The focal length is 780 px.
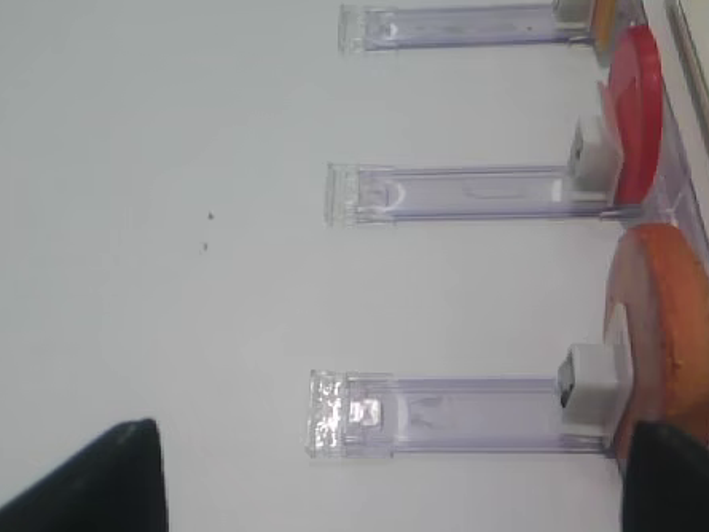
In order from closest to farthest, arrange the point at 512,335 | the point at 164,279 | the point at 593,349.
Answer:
the point at 593,349, the point at 512,335, the point at 164,279

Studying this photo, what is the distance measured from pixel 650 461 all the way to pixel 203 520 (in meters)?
0.238

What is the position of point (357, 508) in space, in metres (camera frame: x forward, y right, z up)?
(0.295, 0.001, -0.092)

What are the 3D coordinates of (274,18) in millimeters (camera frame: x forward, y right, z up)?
(496, -50, 156)

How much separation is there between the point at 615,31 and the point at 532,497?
266 millimetres

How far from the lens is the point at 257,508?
0.991ft

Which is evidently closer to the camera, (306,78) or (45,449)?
(45,449)

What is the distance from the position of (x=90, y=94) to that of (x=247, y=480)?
0.895 ft

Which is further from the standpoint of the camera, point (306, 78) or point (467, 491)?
point (306, 78)

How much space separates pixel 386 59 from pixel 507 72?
72mm

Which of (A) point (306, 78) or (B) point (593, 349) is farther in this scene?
(A) point (306, 78)

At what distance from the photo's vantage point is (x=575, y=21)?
44.2 centimetres

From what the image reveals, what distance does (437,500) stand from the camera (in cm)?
29.2

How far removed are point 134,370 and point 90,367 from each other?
0.021 meters

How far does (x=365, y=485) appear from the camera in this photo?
0.301m

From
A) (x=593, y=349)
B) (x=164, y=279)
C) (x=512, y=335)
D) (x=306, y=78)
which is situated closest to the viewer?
(x=593, y=349)

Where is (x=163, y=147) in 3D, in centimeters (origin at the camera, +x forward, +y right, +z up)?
(43.8, -10.6, 6.6)

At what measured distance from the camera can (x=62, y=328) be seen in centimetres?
37.0

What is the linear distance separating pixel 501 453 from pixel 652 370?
8.5 cm

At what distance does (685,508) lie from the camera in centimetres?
8.8

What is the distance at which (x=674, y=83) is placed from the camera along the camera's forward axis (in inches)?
15.96

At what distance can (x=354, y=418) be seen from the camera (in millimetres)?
319

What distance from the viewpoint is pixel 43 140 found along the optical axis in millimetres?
452
